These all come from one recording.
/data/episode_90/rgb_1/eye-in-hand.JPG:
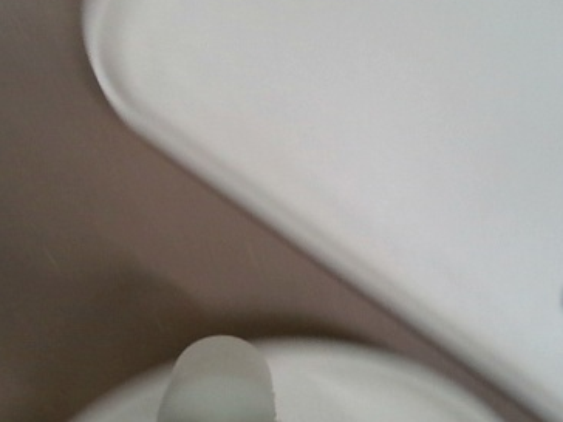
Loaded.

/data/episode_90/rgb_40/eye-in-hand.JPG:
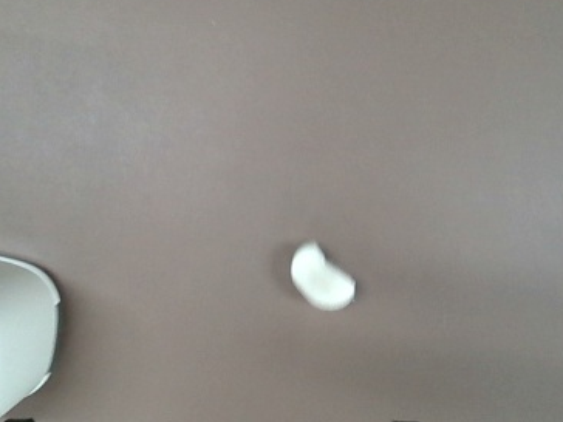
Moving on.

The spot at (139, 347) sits twenty-three inches from the camera.
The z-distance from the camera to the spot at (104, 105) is twenty-two inches.
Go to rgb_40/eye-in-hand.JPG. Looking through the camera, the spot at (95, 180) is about twenty-three inches away.
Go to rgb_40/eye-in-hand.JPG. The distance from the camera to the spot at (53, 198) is twenty-three inches.
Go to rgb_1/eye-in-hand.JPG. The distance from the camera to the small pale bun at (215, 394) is five inches.
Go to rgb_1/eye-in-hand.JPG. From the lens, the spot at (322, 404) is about eight inches away.
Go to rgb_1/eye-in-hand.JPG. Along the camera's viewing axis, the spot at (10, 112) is seven inches out.
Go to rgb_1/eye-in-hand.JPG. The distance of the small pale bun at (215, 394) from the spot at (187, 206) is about three inches.
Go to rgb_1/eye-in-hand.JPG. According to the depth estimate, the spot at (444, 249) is eight inches from the camera.
